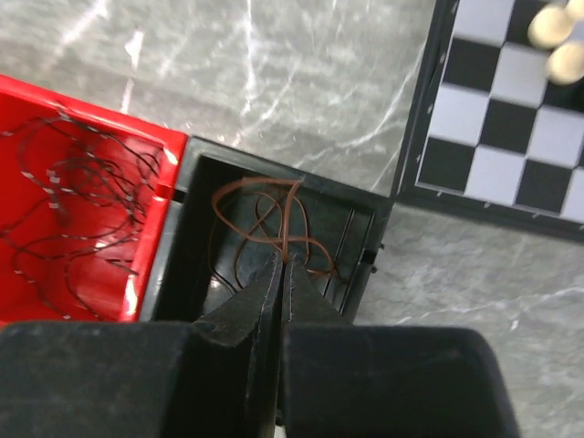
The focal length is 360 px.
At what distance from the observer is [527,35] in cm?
24.5

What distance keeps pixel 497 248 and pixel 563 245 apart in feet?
0.168

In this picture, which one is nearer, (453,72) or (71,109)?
(71,109)

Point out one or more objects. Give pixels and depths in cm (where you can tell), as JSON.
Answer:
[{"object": "black bin", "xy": [343, 229], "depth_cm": 27.5}, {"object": "brown cable", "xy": [287, 224]}]

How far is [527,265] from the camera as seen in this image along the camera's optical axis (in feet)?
0.911

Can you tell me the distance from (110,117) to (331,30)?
17.0 centimetres

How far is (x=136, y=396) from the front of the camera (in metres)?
0.030

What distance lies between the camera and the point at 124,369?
0.102ft

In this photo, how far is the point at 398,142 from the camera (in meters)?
0.273

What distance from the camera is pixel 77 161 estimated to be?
27.2 cm

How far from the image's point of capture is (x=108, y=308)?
0.284 metres

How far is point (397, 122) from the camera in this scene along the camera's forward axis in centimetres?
27.2

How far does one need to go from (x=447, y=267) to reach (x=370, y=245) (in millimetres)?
113

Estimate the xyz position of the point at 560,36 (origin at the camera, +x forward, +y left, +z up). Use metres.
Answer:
(0.234, -0.173, 0.119)

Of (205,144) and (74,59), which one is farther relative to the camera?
(74,59)

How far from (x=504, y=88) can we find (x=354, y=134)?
0.353 ft

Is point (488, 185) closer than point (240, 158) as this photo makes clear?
No

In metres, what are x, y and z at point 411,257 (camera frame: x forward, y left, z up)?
(0.279, -0.088, -0.032)
